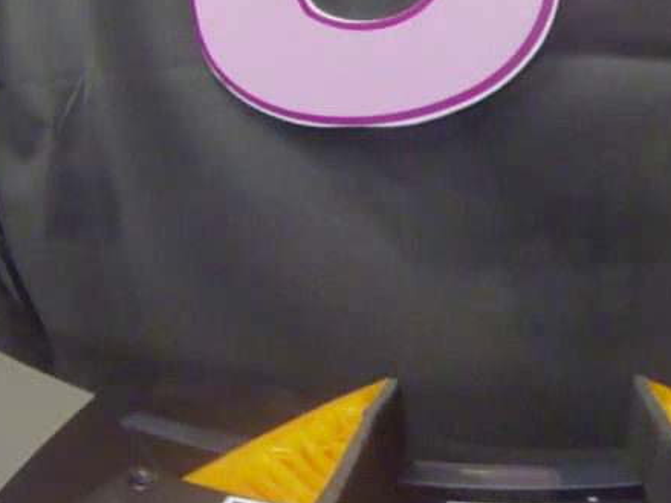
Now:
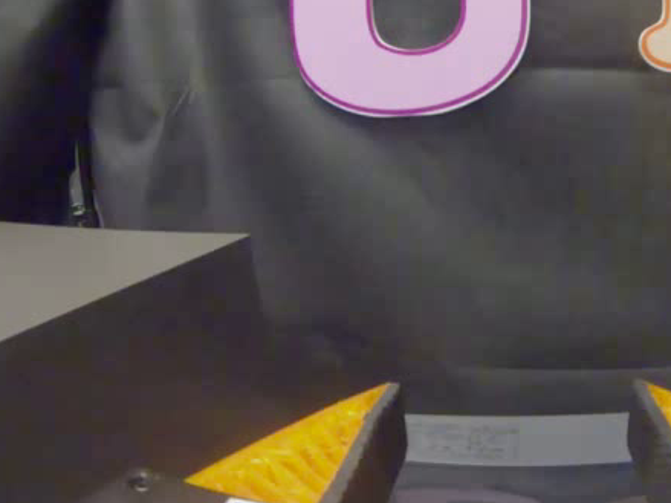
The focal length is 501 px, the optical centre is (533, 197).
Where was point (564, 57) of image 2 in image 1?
[616, 38]
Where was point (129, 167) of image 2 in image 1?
[23, 191]
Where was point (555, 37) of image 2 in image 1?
[603, 1]
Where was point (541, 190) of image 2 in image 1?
[569, 245]
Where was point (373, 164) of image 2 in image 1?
[315, 188]
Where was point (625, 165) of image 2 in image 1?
out of view
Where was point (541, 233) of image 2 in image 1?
[566, 302]
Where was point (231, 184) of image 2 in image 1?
[143, 208]
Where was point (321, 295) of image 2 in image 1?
[271, 355]
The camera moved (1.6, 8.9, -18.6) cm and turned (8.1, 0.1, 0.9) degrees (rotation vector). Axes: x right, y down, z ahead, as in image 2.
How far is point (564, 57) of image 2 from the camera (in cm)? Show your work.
Same point in image 1: (616, 38)
Lens distortion: too large to triangulate
Estimated depth ≈ 45.9 cm
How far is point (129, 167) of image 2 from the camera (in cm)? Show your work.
Same point in image 1: (23, 191)
Lens distortion: too large to triangulate
Estimated depth ≈ 47.5 cm
